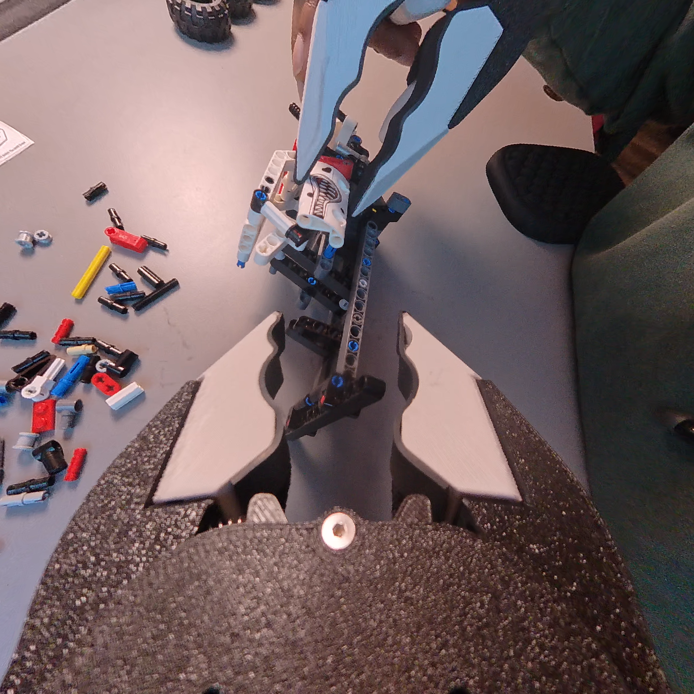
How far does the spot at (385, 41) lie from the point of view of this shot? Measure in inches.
6.5in
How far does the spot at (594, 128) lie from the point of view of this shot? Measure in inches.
32.7in
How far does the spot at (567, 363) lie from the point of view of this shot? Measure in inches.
9.9in
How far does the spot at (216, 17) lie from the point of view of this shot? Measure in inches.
10.9in
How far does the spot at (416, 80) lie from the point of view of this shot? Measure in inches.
6.1in
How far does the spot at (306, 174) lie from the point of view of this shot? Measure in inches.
5.8in
